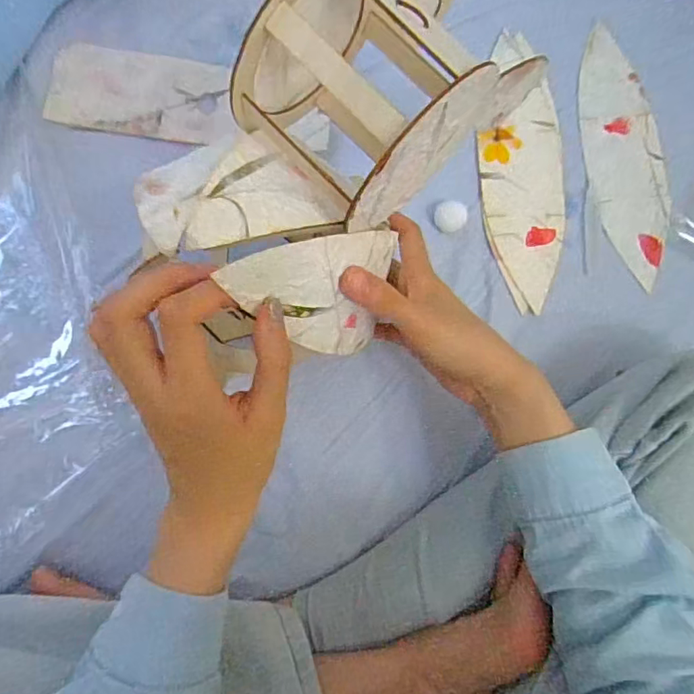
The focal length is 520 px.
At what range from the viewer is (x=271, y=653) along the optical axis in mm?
372

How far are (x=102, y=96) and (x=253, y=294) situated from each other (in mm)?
351

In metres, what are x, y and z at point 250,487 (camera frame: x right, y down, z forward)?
(-0.055, 0.079, 0.296)

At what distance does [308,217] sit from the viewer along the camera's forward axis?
0.912 feet

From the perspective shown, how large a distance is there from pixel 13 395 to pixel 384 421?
1.031 feet

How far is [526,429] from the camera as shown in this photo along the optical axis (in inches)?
13.25

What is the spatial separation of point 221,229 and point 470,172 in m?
0.323

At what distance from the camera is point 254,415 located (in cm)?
27.5

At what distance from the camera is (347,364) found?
1.534ft

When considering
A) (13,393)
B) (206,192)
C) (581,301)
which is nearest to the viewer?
(206,192)

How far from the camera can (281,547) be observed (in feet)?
1.512

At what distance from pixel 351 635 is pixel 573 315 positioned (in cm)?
34.6

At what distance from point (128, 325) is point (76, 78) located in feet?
1.201

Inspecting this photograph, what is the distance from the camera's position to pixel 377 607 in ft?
1.375

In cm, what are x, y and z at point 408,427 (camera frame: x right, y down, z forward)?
(5.6, 7.3, 47.3)

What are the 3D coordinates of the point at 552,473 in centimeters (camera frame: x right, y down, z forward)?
(13.0, 8.0, 33.2)

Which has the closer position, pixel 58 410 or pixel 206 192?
pixel 206 192

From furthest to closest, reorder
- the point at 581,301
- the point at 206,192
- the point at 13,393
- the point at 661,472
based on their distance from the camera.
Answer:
the point at 581,301 > the point at 13,393 > the point at 661,472 > the point at 206,192

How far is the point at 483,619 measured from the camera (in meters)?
0.392

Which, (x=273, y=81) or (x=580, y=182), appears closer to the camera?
(x=273, y=81)

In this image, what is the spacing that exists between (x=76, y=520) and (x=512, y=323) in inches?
16.37

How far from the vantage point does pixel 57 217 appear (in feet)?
1.518

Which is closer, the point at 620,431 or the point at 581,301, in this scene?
the point at 620,431
